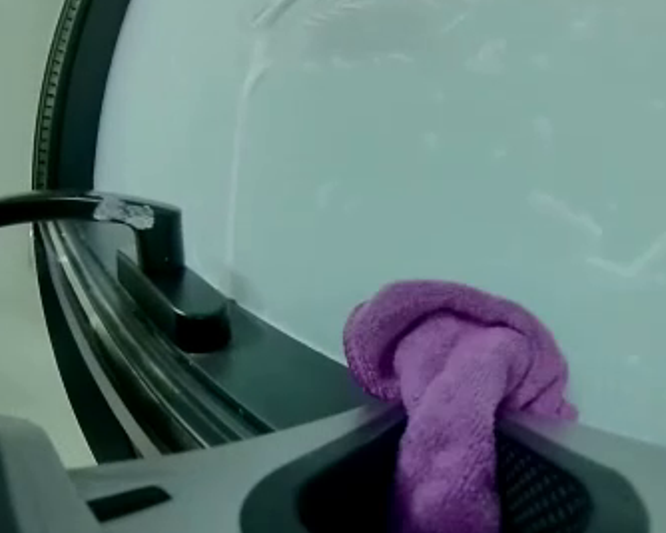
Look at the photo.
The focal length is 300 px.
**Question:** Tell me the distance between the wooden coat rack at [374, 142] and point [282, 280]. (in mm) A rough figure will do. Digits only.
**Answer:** Wooden coat rack not visible

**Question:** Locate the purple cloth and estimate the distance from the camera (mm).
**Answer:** [451, 348], 99 millimeters

